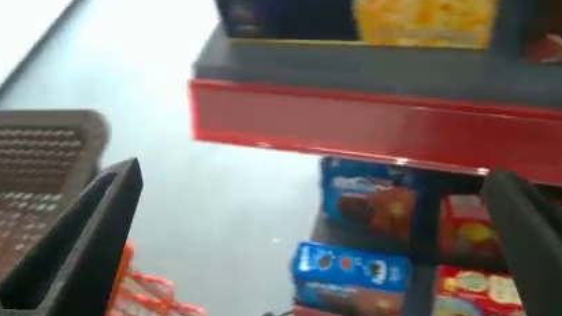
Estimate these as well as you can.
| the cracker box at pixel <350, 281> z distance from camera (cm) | 52.7 |
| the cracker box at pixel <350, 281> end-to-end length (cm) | 12.9 |
